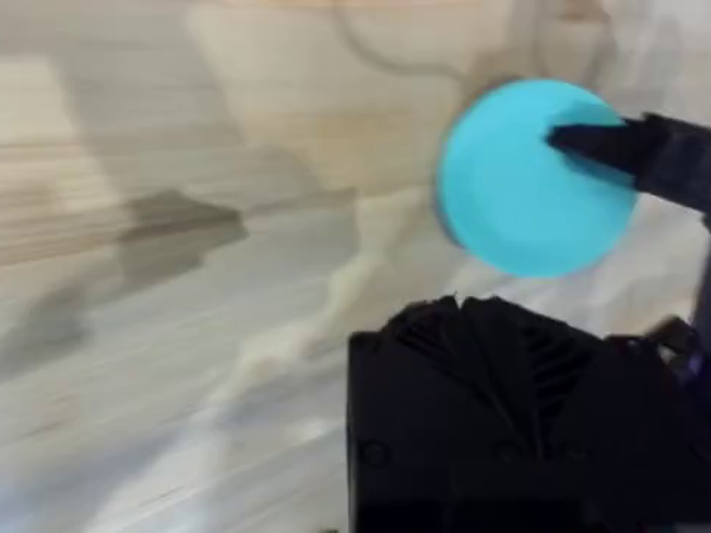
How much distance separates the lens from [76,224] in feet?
0.686

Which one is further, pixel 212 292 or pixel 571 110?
pixel 571 110

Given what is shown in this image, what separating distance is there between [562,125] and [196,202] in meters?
0.225

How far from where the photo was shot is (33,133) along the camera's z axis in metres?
0.190

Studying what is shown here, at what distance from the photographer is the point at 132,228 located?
223 millimetres

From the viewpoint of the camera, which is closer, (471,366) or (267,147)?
(471,366)

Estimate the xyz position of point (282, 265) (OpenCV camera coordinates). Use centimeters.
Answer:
(-3.8, 0.0, 27.8)

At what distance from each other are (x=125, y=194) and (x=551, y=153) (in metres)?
0.251

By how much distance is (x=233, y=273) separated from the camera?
260 mm

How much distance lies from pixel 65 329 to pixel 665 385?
21.5 centimetres

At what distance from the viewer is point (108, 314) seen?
0.749 ft

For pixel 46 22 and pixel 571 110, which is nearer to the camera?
pixel 46 22

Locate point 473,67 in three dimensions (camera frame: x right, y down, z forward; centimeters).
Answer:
(6.9, -11.7, 32.1)

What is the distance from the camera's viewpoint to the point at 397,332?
0.167 m

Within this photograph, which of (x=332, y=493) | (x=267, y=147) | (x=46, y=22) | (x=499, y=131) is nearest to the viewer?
(x=46, y=22)

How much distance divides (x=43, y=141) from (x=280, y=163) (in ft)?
0.333

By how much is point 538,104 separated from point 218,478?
284 millimetres

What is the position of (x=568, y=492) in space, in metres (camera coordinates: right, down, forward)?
(0.042, 0.045, 0.108)

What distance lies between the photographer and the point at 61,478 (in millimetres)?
238

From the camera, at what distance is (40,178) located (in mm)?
196

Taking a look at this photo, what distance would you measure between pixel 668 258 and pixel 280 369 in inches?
19.16

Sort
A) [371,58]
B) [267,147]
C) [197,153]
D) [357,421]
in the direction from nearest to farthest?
[357,421], [197,153], [267,147], [371,58]

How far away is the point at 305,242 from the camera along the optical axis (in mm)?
283
